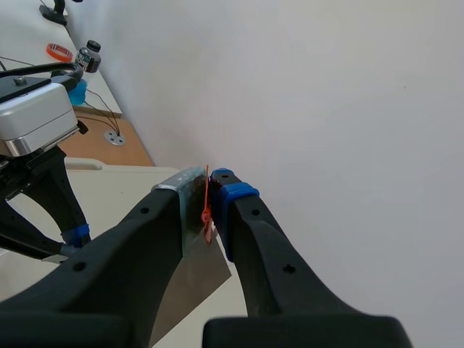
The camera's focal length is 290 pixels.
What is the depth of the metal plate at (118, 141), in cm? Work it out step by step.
Physical size ≈ 7.2 cm
Opposite edges: (104, 133), (124, 143)
Apparent size = √((124 − 104)² + (143 − 133)²) = 22 px
Distance = focal length × physical size / apparent size = 290 × 7.2 / 22 = 94.9 cm
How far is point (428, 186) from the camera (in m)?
0.52
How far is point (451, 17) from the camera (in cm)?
49.1
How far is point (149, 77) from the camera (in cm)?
102.0
